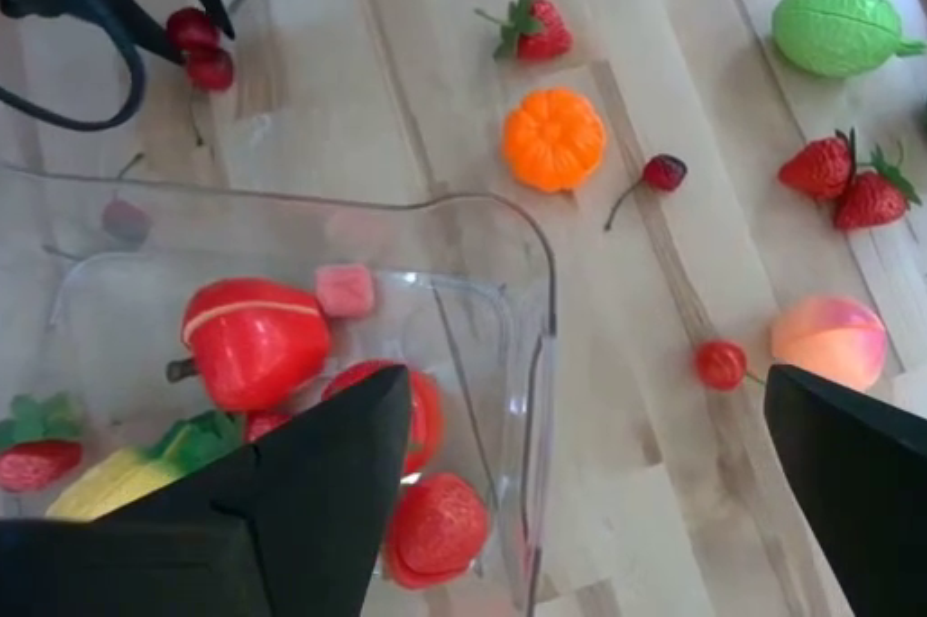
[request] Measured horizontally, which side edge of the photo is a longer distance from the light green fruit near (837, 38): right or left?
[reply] left
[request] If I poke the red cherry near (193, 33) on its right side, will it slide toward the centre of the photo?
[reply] no
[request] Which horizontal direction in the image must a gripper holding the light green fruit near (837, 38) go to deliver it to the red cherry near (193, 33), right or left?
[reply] left
